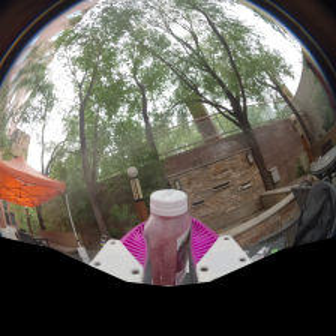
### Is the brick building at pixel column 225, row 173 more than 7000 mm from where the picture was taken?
No.

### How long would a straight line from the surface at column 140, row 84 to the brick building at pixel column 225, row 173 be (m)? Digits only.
3.514

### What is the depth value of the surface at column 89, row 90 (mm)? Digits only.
3057

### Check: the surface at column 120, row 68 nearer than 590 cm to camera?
Yes.

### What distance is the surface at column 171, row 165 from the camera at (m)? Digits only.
3.529

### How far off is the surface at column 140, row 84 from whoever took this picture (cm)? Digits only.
325.1

